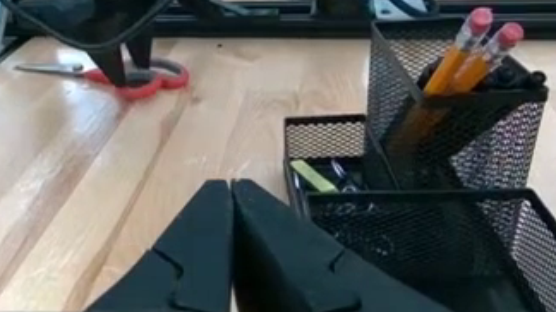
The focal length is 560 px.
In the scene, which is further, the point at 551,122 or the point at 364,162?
the point at 551,122

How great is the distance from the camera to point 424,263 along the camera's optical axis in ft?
0.941

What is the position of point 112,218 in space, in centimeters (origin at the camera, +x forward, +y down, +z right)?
(34.2, 4.0, -10.3)

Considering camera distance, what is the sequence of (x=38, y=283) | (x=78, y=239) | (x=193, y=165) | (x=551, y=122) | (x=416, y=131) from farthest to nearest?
(x=551, y=122)
(x=193, y=165)
(x=78, y=239)
(x=38, y=283)
(x=416, y=131)

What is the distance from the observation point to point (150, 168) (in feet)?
1.274

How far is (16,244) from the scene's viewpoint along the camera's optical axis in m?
0.319

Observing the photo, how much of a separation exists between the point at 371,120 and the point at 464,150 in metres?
0.057

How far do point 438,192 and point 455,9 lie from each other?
398 millimetres

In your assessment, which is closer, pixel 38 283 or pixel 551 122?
pixel 38 283

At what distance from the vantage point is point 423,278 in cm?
29.0

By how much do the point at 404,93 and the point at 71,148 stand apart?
10.28 inches

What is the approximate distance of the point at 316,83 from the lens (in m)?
0.502

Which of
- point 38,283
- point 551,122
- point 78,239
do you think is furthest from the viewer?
point 551,122

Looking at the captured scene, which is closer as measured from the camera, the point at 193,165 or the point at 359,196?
the point at 359,196

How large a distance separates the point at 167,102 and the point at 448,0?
13.32 inches

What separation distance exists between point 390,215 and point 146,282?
21.8 cm

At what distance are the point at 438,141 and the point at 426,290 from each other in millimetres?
73

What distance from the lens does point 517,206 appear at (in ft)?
0.865

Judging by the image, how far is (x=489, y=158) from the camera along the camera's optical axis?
0.267 meters

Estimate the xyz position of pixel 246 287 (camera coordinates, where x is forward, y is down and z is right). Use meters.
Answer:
(0.089, 0.020, -0.005)

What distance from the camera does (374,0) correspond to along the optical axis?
59.6 centimetres

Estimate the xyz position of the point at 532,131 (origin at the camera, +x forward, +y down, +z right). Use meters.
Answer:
(0.256, -0.011, 0.104)

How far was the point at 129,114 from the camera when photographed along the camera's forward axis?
18.01 inches
